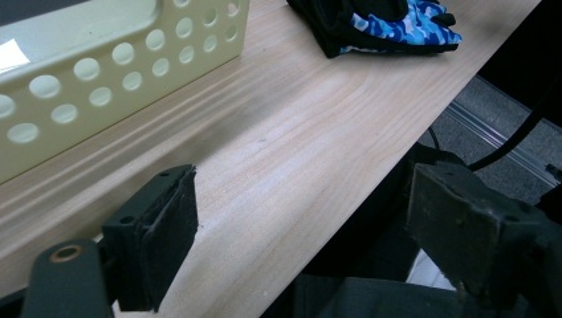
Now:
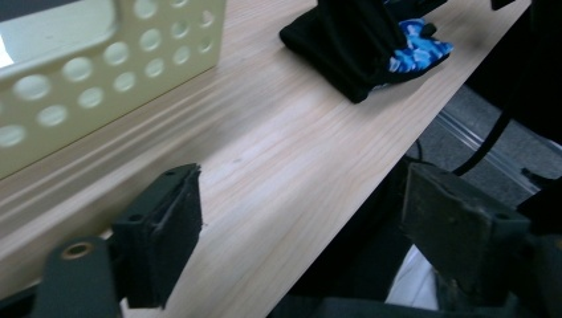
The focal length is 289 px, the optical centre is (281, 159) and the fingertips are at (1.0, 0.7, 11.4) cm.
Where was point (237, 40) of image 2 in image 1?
[260, 31]
